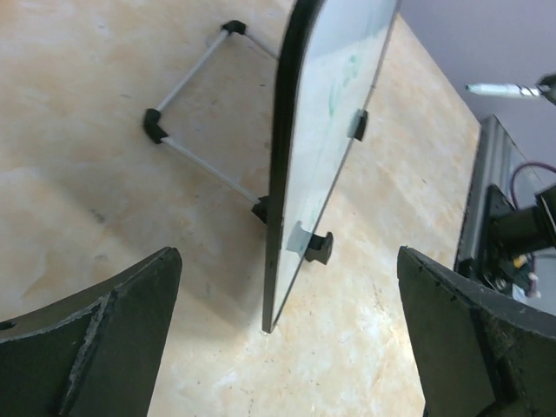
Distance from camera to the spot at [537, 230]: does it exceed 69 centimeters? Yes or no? No.
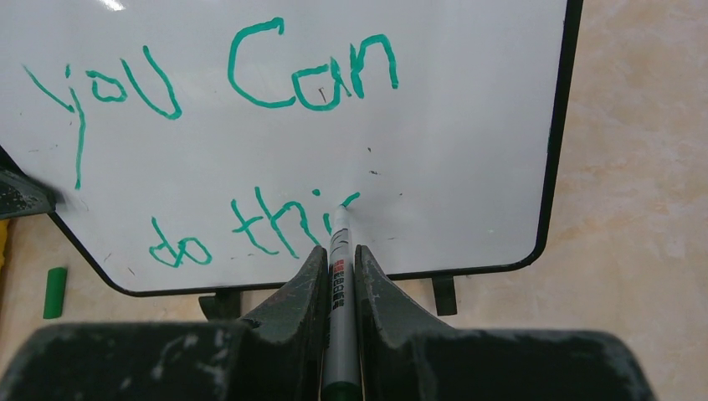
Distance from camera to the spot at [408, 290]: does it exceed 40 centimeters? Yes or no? No.
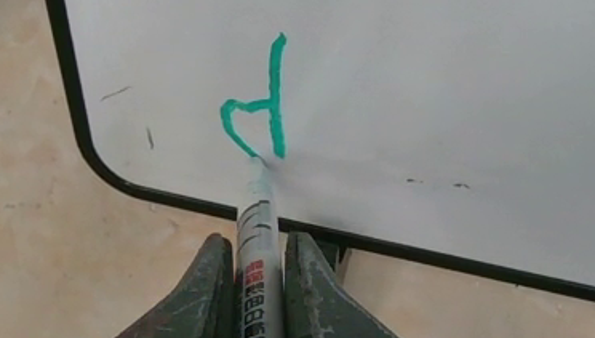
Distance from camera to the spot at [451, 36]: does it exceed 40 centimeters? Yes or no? No.
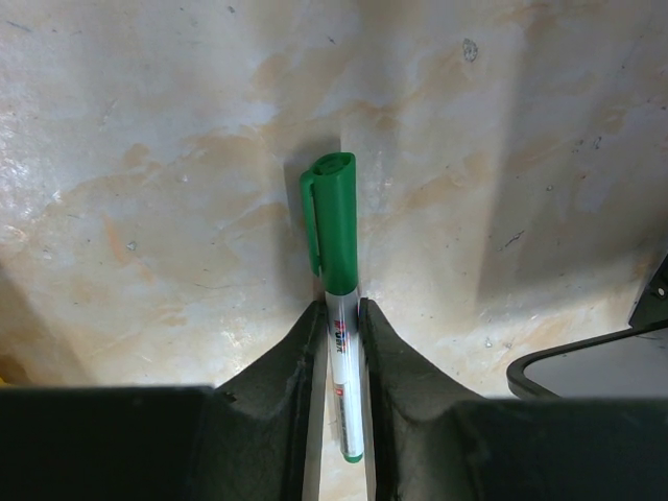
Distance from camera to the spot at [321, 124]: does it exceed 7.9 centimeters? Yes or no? Yes.
